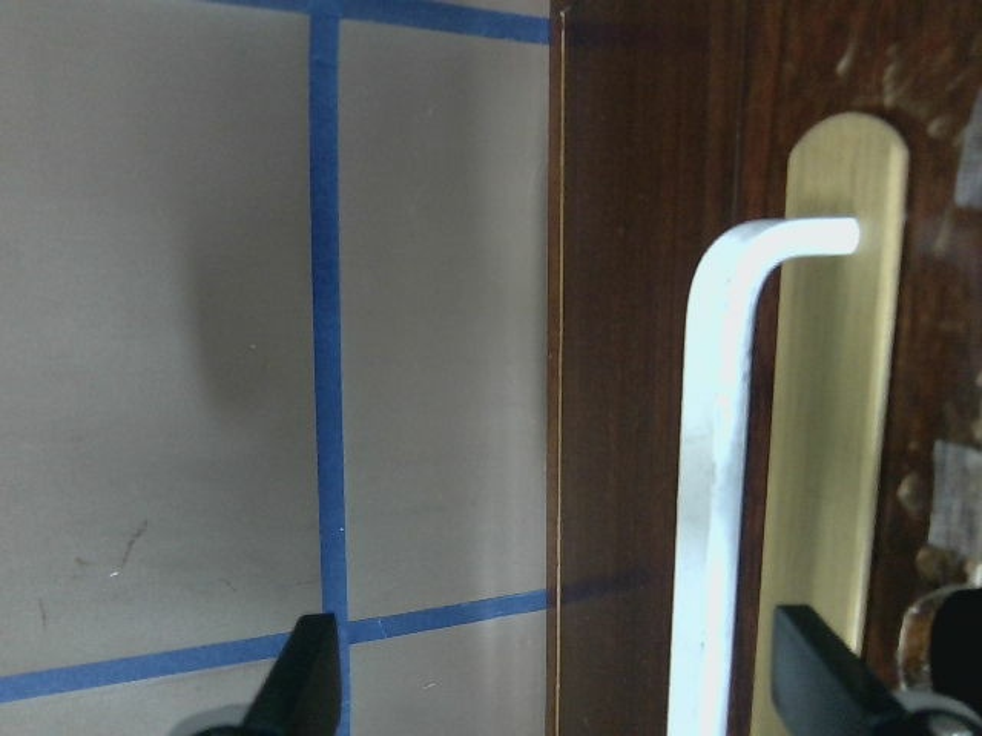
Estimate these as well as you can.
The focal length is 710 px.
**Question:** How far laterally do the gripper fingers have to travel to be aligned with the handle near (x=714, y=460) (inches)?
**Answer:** Right by 1.3 inches

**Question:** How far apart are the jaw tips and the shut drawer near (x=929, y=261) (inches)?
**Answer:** 4.2 inches

